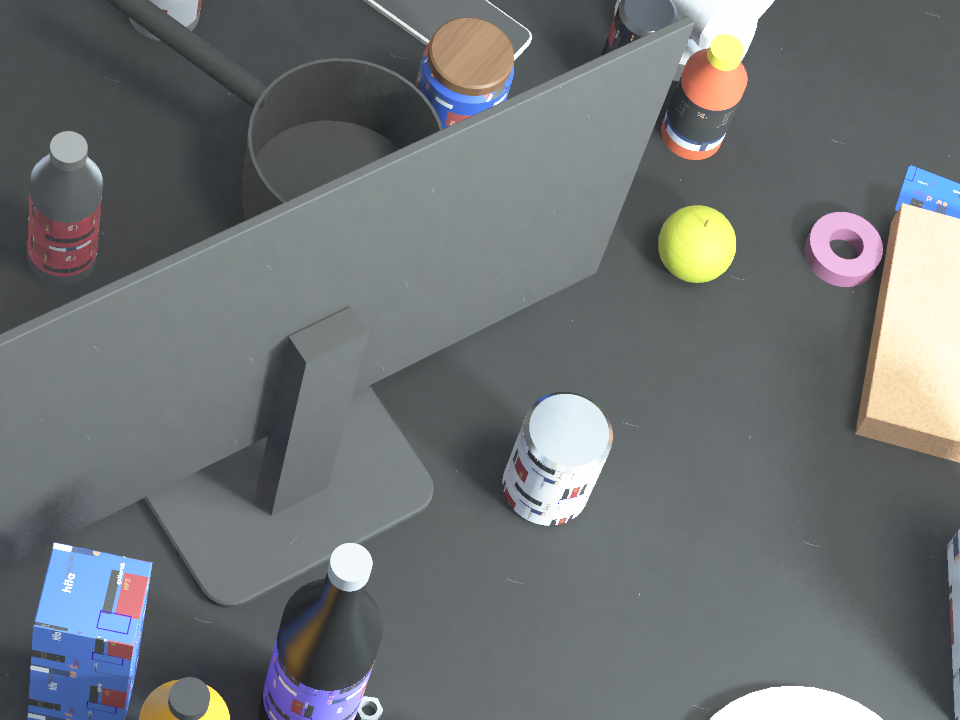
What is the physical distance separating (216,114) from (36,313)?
259 millimetres

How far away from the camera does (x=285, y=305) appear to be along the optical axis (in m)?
2.053

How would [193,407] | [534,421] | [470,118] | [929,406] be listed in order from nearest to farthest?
[470,118] → [193,407] → [534,421] → [929,406]

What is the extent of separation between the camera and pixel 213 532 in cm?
231.2

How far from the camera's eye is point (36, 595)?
2.272 meters

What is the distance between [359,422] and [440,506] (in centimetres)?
9.9

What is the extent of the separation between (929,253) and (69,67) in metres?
0.783

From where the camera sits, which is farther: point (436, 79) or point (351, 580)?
point (436, 79)

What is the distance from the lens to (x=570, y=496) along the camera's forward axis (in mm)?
2324

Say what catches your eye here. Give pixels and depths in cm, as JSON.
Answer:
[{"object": "box", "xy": [87, 635], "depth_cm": 203.7}]

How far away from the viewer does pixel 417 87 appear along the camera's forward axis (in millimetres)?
2479

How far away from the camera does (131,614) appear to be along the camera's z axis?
205.1cm

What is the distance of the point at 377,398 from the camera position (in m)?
2.395

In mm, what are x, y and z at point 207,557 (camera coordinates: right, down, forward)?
(-222, 161, 2301)

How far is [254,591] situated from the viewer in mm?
2294

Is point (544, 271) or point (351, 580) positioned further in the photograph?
point (544, 271)

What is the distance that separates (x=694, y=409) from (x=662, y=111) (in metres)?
0.307

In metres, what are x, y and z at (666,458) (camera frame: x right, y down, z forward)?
(0.160, 0.084, 2.424)
